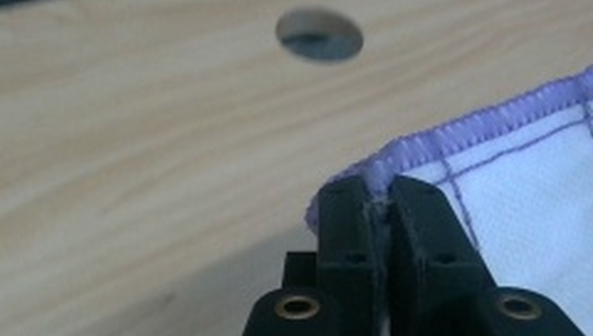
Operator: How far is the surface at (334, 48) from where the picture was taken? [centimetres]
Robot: The depth is 31.6 cm.
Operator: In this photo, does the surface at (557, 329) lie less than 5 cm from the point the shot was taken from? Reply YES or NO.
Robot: NO
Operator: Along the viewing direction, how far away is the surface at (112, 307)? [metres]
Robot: 0.193 m or so.
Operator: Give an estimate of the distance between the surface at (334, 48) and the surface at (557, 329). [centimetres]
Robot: Just about 27.0 cm.
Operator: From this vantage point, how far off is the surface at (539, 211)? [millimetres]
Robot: It's 111 mm away.
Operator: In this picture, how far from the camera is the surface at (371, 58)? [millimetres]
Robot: 300 mm or so.
